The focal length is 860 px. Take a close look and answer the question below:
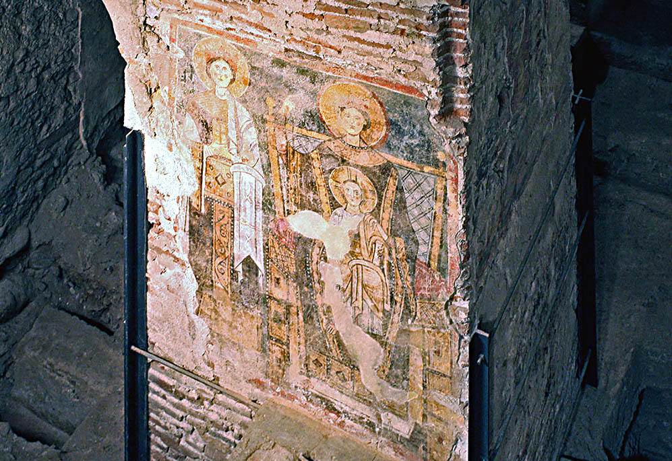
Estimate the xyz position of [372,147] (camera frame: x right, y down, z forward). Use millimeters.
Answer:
(131, -298, 3102)

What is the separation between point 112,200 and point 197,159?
98.7 inches

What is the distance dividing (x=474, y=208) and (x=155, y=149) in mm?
1585

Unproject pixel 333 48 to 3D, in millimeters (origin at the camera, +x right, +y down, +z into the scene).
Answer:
(-10, -651, 3078)

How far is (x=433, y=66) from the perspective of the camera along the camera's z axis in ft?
9.31

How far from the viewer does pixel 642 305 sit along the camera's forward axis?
15.2ft

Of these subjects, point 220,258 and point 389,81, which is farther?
point 220,258

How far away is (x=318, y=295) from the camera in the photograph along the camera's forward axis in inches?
137

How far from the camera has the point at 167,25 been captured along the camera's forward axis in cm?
361

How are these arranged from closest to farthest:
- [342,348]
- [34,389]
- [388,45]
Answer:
[388,45]
[342,348]
[34,389]

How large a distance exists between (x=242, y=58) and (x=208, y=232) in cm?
83

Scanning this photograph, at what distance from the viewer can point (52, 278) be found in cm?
583

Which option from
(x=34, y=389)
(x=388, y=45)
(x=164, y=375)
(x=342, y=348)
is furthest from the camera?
(x=34, y=389)

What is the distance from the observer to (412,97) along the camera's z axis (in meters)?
2.95

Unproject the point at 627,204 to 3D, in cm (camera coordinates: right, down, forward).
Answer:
(162, -14, 480)

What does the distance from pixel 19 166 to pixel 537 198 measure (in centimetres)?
340

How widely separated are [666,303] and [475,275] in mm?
1979

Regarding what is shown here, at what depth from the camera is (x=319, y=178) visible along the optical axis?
3289 millimetres

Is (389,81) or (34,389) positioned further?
(34,389)

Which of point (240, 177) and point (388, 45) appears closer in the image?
point (388, 45)

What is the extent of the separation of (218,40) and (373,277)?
1.13m

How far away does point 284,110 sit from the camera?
333 centimetres

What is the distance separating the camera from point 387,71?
2.96 metres
